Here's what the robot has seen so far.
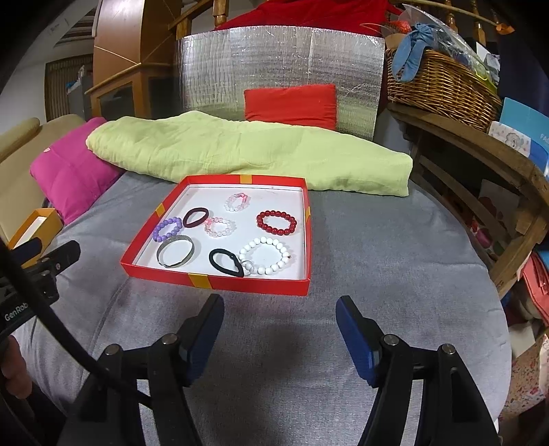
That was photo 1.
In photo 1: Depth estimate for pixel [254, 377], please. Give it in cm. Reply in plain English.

Somewhere near 17.1 centimeters.

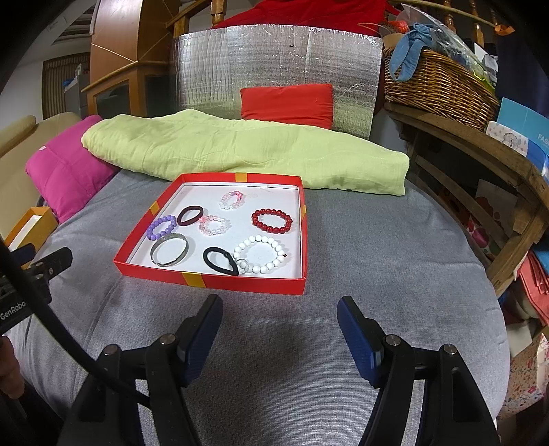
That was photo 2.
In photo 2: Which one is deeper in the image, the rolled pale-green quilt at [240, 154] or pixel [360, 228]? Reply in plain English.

That would be the rolled pale-green quilt at [240, 154].

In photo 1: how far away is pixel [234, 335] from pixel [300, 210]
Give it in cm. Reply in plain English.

I get 24.8 centimeters.

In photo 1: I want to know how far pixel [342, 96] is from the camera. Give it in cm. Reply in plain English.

Pixel [342, 96] sits about 75.7 centimeters away.

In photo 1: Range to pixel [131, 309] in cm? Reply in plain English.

Approximately 21.4 centimeters.

